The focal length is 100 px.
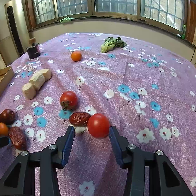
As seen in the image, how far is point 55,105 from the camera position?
0.167 meters

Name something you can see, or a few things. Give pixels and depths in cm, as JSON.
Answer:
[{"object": "small date", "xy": [80, 118], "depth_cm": 13.3}, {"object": "red tomato", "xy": [98, 125], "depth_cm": 11.6}]

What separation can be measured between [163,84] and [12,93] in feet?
1.321

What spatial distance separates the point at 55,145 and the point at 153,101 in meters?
0.180

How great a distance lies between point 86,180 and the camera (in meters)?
0.088

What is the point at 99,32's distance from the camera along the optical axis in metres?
1.079

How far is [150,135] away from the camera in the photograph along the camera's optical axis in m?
0.120

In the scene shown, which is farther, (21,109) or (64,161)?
(21,109)

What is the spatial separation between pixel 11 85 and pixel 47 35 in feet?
5.557

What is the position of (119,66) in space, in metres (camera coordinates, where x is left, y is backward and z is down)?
(-0.059, -0.249, -0.084)

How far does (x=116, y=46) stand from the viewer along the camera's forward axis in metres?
0.352

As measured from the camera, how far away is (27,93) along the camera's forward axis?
0.164 m

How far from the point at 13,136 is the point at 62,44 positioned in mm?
468

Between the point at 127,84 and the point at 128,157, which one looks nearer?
the point at 128,157

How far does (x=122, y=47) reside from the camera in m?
0.357

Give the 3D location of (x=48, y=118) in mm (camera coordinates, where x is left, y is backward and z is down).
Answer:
(83, -149, 34)

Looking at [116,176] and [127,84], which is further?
[127,84]

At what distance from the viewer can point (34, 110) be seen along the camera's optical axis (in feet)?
0.520
